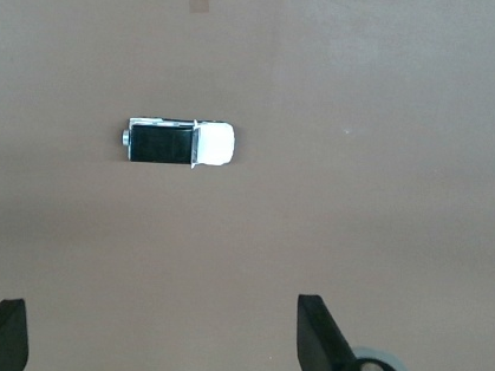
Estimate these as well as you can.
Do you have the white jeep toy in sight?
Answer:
Yes.
